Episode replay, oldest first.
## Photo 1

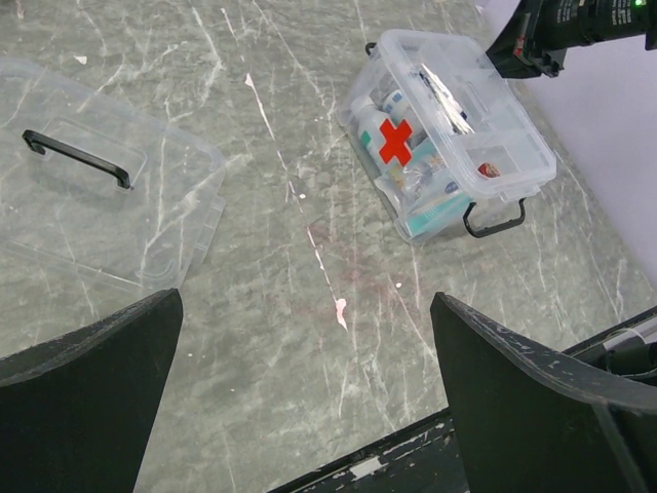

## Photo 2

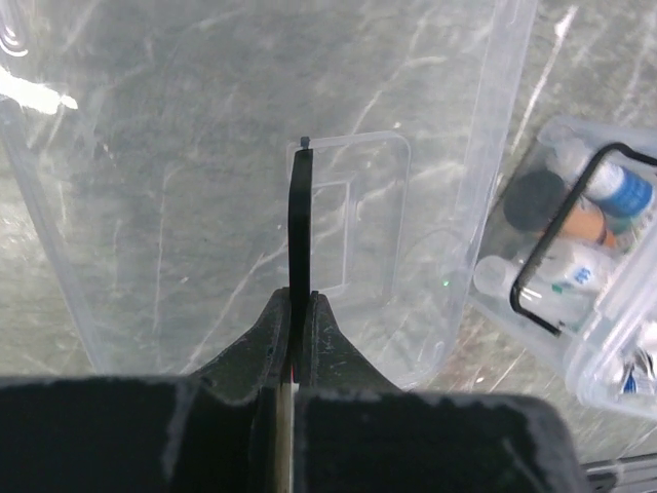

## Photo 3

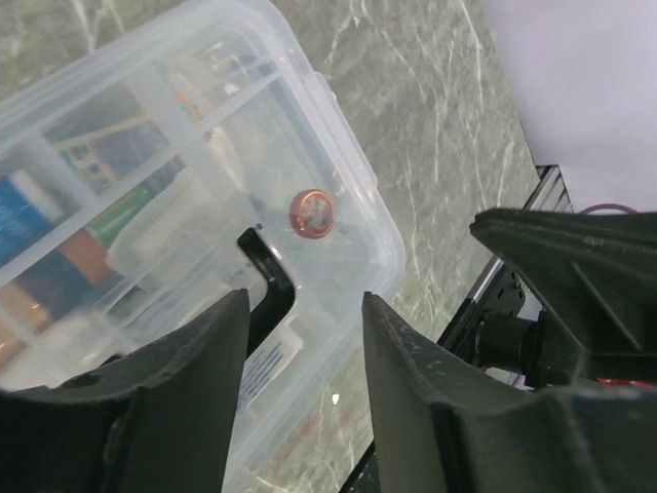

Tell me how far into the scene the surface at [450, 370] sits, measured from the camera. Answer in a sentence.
From where the picture was taken, the surface at [450, 370] is about 8.4 cm away.

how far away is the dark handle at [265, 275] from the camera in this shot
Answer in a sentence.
The range from the camera to the dark handle at [265, 275] is 18.9 cm.

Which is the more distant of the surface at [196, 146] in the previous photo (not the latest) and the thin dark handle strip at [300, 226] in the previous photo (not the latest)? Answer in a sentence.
Between the thin dark handle strip at [300, 226] in the previous photo (not the latest) and the surface at [196, 146] in the previous photo (not the latest), the one that lies farther from the camera is the surface at [196, 146] in the previous photo (not the latest).

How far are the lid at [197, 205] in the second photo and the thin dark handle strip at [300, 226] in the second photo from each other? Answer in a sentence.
Between the lid at [197, 205] in the second photo and the thin dark handle strip at [300, 226] in the second photo, the distance is 14.0 cm.

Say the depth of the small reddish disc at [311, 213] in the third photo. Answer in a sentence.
Along the camera's viewing axis, the small reddish disc at [311, 213] in the third photo is 21.0 cm out.

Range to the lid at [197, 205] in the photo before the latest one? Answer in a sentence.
In camera coordinates, the lid at [197, 205] in the photo before the latest one has a depth of 24.2 cm.

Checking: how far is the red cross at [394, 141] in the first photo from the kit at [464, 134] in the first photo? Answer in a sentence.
The actual distance between the red cross at [394, 141] in the first photo and the kit at [464, 134] in the first photo is close to 7.9 cm.

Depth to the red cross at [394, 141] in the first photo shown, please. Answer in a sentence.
The range from the camera to the red cross at [394, 141] in the first photo shown is 50.2 cm.

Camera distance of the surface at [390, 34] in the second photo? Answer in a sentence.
Seen from the camera, the surface at [390, 34] in the second photo lies at a depth of 24.8 cm.

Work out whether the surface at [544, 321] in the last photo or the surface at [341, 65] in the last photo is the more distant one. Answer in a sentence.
Of the pair the surface at [544, 321] in the last photo and the surface at [341, 65] in the last photo, the one farther out is the surface at [544, 321] in the last photo.

